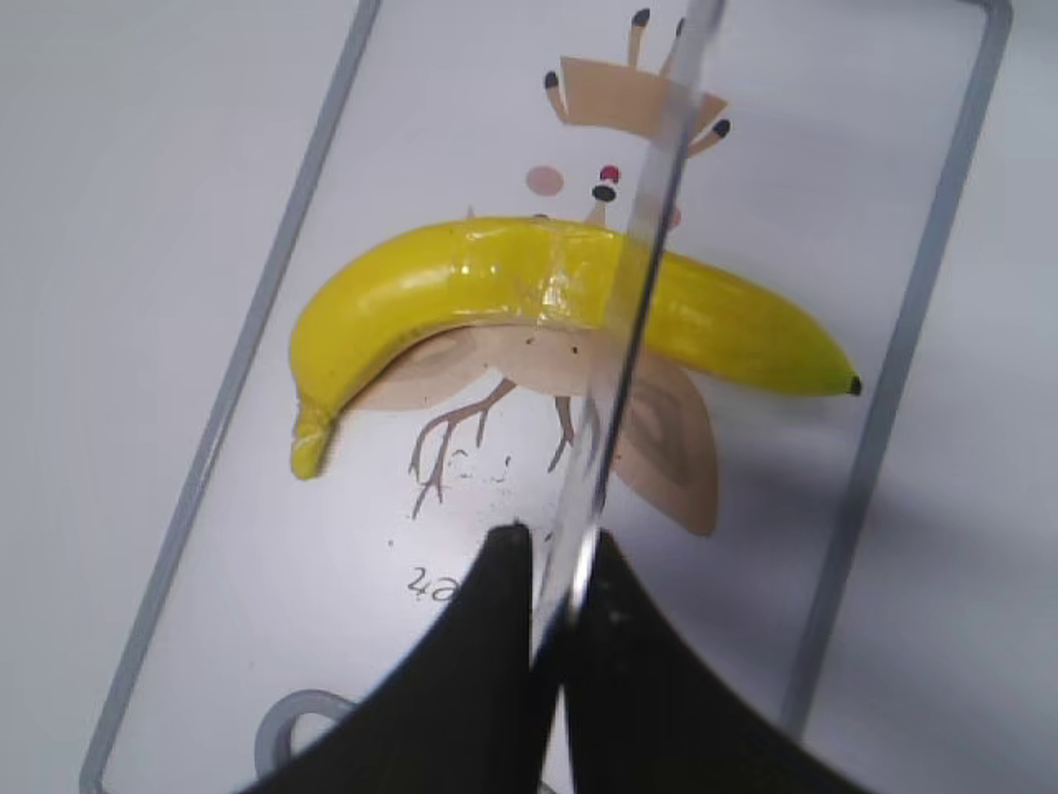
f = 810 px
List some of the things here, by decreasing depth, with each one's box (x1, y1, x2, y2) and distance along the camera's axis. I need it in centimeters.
white cutting board: [102, 0, 985, 794]; 27.9 cm
yellow banana: [291, 218, 860, 480]; 25.9 cm

